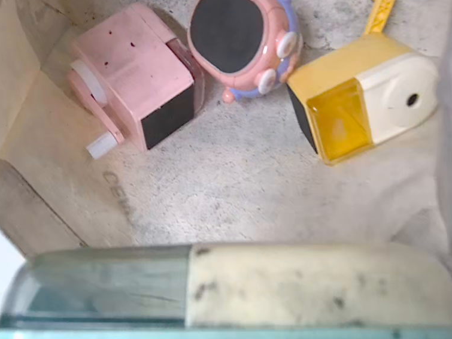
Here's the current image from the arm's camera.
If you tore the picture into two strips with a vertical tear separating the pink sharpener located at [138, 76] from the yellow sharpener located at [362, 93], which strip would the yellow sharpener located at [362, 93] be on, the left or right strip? Right
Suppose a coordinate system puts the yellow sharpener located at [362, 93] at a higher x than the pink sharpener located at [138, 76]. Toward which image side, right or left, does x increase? Right
